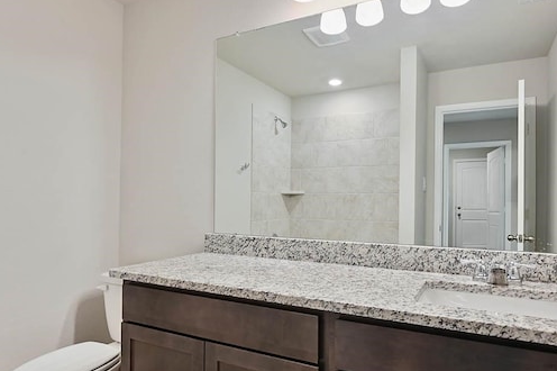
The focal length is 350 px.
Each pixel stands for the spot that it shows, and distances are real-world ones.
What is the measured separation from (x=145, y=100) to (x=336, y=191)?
1353mm

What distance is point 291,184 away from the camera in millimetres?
1763

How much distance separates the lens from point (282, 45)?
181 cm

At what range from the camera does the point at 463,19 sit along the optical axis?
138cm

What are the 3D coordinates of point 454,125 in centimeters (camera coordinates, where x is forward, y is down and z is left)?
(137, -24, -71)

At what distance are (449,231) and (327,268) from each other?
51 centimetres

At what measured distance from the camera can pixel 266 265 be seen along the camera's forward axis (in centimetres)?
153

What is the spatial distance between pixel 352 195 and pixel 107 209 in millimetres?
1559

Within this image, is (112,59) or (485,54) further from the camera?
(112,59)

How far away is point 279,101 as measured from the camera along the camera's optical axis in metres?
1.80

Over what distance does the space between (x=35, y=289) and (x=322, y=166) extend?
1.61m

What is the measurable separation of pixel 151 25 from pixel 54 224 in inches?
50.3

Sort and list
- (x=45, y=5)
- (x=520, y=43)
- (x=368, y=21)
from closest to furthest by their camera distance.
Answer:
(x=520, y=43) → (x=368, y=21) → (x=45, y=5)

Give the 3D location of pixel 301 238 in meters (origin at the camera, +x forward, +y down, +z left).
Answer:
(1.69, 0.26, -0.12)

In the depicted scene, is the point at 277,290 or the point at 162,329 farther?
the point at 162,329

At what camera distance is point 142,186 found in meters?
2.25

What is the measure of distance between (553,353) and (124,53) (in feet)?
8.47

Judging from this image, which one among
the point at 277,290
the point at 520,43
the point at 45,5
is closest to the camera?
the point at 277,290

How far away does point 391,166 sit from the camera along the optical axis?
1.52m

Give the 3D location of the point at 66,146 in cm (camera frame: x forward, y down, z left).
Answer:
(209, -21, 116)

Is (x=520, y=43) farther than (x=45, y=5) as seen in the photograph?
No

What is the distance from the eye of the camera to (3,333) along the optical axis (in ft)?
5.91

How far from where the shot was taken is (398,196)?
4.91 ft
